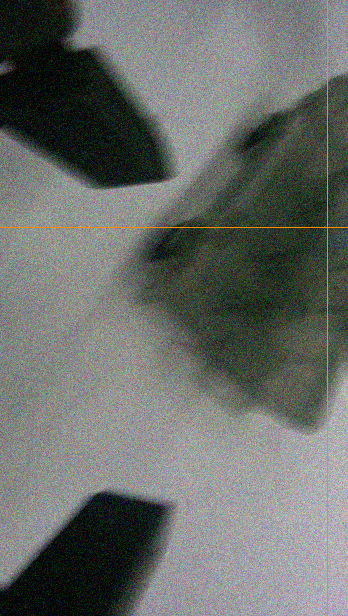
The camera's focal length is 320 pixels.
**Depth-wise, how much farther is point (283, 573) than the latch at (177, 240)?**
2.6in

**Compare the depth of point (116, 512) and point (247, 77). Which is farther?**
point (247, 77)

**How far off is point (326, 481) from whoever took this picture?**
10.6in

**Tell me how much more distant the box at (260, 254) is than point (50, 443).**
2.9in

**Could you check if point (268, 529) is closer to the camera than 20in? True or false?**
true

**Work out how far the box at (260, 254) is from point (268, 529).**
8.0in

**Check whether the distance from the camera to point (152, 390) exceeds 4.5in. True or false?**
true

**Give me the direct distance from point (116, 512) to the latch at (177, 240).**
4.9in

